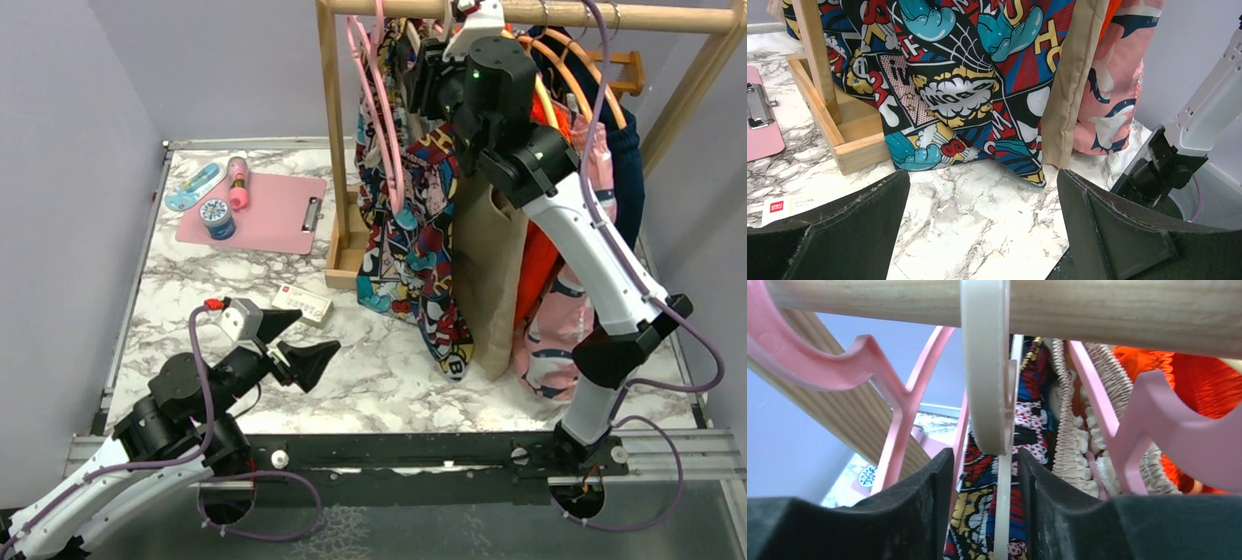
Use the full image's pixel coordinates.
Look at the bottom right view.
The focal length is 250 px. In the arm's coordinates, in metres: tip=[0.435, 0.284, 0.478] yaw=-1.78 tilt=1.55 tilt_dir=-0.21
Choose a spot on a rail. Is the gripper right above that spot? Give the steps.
Rail: pixel (1126, 309)
Spot straight below the gripper: (987, 453)
Offset right in the image ≈ 0.052 m
Offset up in the image ≈ -0.024 m, after correcting for the viewing angle (in raw pixels, the point is above the landing spot)
Image right, in the arm's axes = (cos(yaw), sin(yaw)) = (cos(-1.78), sin(-1.78)) = (-0.208, -0.978)
Image up, in the arm's axes = (-sin(yaw), cos(yaw)) = (0.978, -0.208)
Move = offset right × image right + offset up × image up = 0.052 × (-0.208, -0.978) + (-0.024) × (0.978, -0.208) = (-0.034, -0.046) m
Goal = tip + move = (0.435, 0.284) + (-0.034, -0.046) = (0.401, 0.238) m
Distance to move = √((-0.034)² + (-0.046)²) = 0.057 m
Lined up (within 0.02 m)? 0.057 ≥ 0.02, so no
